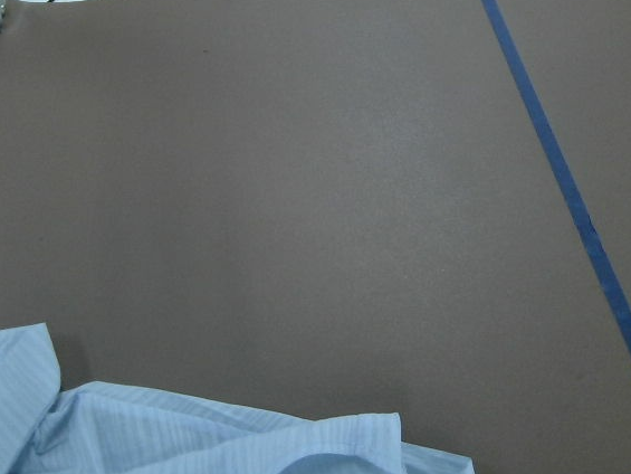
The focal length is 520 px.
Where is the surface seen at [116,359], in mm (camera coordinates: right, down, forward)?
(-110, 67, 288)

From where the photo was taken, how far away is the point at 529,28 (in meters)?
0.367

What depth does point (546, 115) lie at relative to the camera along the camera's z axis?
0.334 meters

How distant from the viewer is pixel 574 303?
11.02 inches

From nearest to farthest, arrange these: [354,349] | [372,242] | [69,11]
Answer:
1. [354,349]
2. [372,242]
3. [69,11]

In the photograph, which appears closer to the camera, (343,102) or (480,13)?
(343,102)

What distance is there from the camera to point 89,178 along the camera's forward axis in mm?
341

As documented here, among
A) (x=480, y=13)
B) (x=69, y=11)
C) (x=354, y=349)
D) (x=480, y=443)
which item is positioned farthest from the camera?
(x=69, y=11)

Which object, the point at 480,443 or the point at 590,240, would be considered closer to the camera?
the point at 480,443

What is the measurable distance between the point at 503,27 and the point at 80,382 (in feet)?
1.185

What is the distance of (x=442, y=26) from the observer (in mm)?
375

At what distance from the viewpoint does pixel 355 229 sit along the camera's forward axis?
1.015ft

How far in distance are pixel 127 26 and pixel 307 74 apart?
0.153m

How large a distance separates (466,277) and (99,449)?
21.4 centimetres

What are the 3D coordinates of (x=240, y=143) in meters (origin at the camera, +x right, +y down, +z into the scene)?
(-0.050, -0.062, 0.344)

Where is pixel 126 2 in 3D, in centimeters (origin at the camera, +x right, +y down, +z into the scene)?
(-15.2, -18.8, 41.1)

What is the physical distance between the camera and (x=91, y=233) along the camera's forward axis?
32.4cm

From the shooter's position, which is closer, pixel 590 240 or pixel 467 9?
pixel 590 240

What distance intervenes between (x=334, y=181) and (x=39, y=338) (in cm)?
19.4

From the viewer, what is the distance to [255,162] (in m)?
0.337

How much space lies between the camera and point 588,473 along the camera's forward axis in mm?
245

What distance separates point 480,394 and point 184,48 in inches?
12.23

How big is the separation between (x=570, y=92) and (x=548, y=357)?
0.181 m
